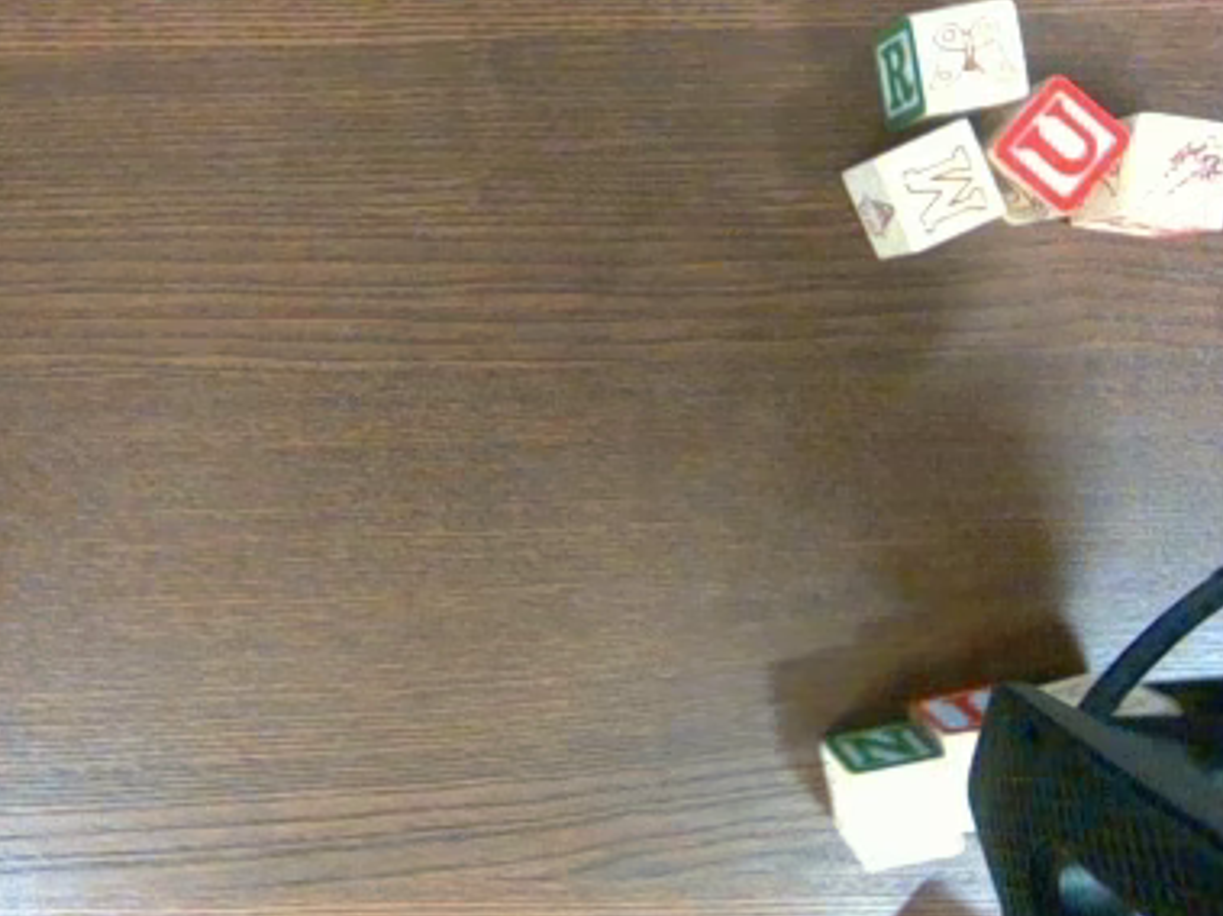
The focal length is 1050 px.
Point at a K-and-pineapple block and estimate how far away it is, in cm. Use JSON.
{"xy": [921, 188], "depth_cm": 30.4}
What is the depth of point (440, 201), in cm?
33.6
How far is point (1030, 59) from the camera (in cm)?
33.3
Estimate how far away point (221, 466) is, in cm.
33.9
